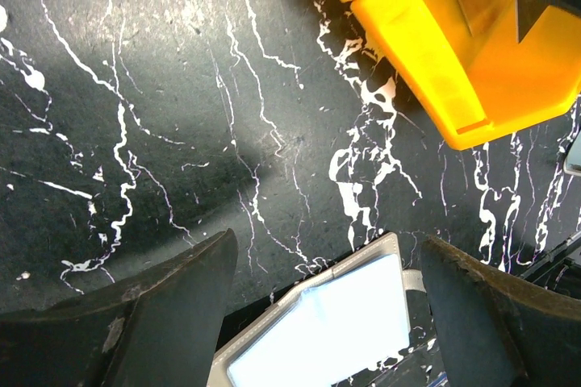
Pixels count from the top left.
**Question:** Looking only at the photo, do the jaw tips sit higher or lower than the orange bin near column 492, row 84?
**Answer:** lower

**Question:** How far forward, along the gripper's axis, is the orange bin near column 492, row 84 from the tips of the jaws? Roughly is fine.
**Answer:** approximately 12 cm

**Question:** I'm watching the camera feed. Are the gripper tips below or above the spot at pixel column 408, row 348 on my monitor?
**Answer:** above

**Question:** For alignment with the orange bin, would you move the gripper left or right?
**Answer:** right

